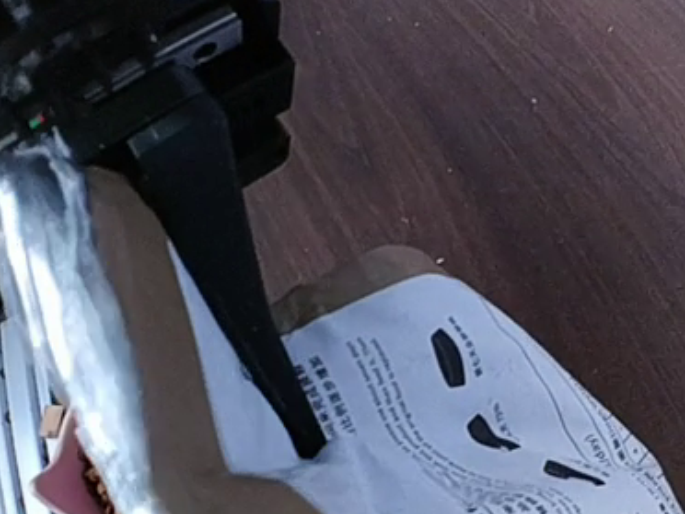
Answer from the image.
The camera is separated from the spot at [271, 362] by 13 cm.
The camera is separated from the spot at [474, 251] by 40 cm.
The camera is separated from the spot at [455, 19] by 50 cm.
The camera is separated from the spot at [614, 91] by 43 cm.
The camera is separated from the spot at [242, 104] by 16 cm.
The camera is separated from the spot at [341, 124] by 47 cm.
